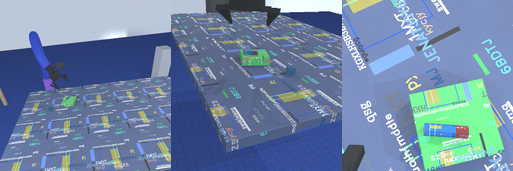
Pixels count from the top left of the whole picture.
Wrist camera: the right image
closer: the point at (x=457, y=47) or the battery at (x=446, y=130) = battery at (x=446, y=130)
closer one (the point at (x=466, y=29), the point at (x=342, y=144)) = point at (x=342, y=144)
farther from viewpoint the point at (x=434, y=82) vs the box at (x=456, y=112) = point at (x=434, y=82)
